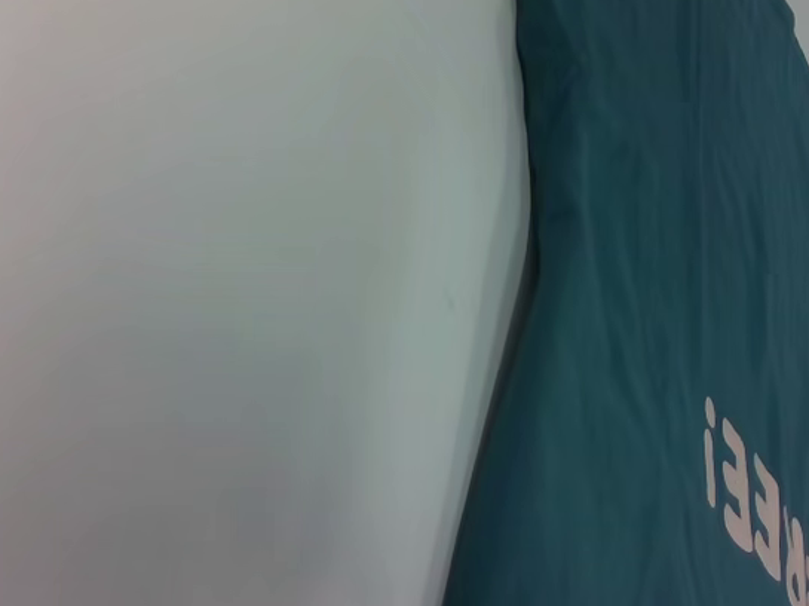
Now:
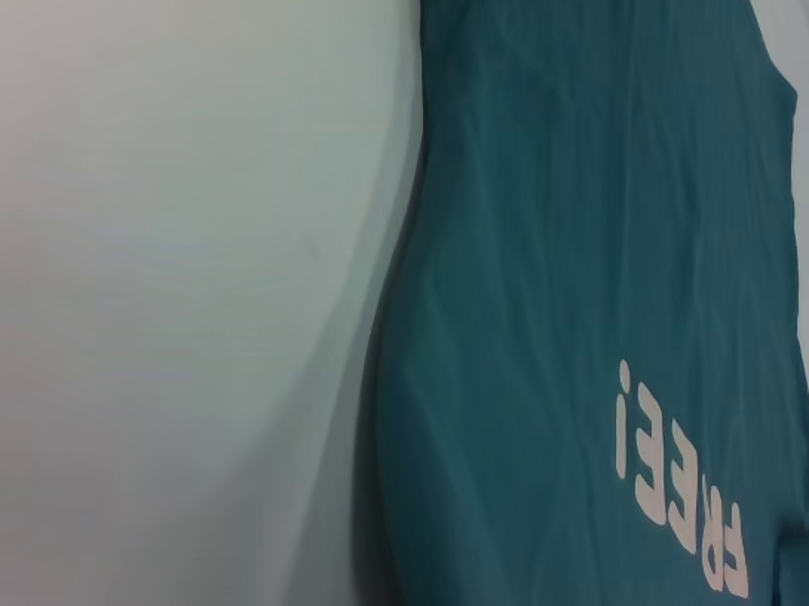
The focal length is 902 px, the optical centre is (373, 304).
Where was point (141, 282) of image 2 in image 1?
[341, 330]
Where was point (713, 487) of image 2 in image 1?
[793, 519]
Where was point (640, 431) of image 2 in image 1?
[726, 464]
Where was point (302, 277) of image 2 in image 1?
[449, 324]
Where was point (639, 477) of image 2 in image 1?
[727, 507]
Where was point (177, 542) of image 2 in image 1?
[375, 542]
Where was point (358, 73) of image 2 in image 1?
[482, 150]
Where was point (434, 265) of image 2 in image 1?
[551, 312]
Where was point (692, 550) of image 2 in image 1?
[777, 577]
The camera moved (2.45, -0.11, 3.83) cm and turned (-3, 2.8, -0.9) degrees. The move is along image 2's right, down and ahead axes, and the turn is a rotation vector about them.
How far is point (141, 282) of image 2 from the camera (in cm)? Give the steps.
Match in image 1: (341, 330)
Lens distortion: small
Without the rotation = (341, 330) rotated by (3, -2.8, 0.9) degrees = (297, 282)
Shift in x = 297 - 141 = 156 px
Pixels from centre = 297 - 373 = -76 px
Depth = (focal length * move right - pixels from centre * move ahead) / shift = (902 * 2.45 - (-76) * 3.83) / 156 = (2209.9 - (-291.08)) / 156 = 2500.98 / 156 = 16.0 cm
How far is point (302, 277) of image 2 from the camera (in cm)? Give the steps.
Match in image 1: (449, 324)
Lens distortion: small
Without the rotation = (449, 324) rotated by (3, -2.8, 0.9) degrees = (405, 278)
Shift in x = 405 - 302 = 103 px
Pixels from centre = 405 - 373 = 32 px
Depth = (focal length * move right - pixels from centre * move ahead) / shift = (902 * 2.45 - 32 * 3.83) / 103 = (2209.9 - 122.56) / 103 = 2087.34 / 103 = 20.3 cm
